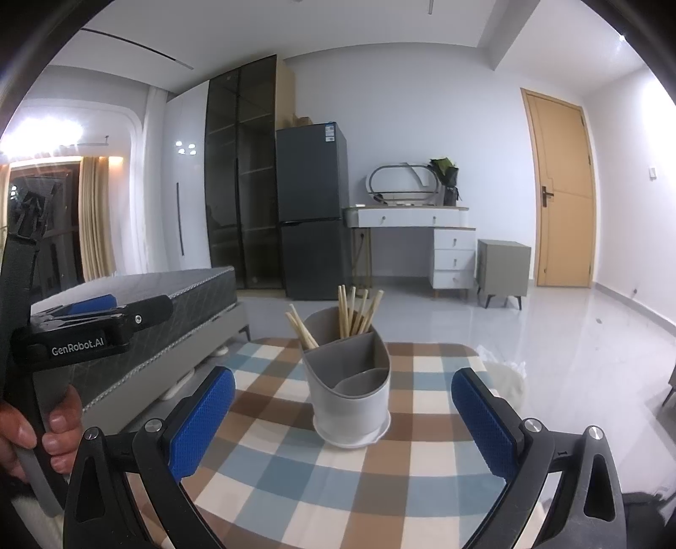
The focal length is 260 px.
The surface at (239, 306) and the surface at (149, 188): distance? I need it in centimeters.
They're about 207.5 cm apart.

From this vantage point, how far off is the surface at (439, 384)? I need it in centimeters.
Roughly 44.7 cm.

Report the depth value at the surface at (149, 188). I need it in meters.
Maybe 2.022 m.

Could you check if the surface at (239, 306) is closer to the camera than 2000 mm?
yep

